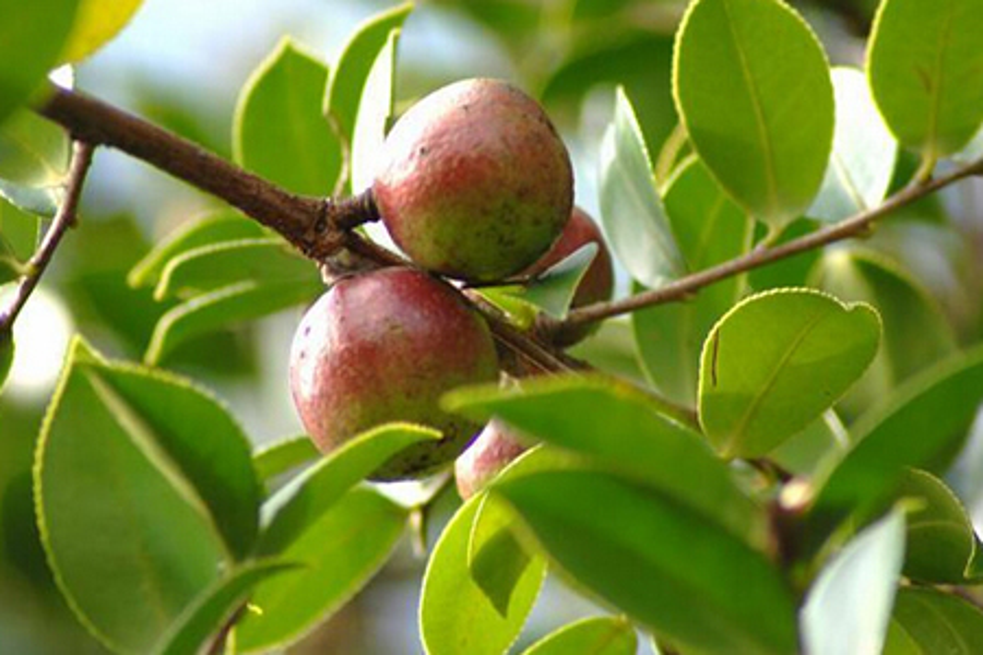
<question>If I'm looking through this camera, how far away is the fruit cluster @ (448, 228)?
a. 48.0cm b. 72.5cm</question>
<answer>a.</answer>
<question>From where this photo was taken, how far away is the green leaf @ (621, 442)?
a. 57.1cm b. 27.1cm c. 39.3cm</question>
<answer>c.</answer>
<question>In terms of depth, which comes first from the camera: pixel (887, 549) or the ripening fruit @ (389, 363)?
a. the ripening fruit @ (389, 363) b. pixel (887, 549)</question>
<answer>b.</answer>
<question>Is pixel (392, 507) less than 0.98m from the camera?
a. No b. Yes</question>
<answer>b.</answer>
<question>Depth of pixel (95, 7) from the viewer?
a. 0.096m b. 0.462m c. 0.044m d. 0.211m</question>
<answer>b.</answer>
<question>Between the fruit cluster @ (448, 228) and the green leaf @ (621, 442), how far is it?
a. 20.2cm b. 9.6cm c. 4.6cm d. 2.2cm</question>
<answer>b.</answer>
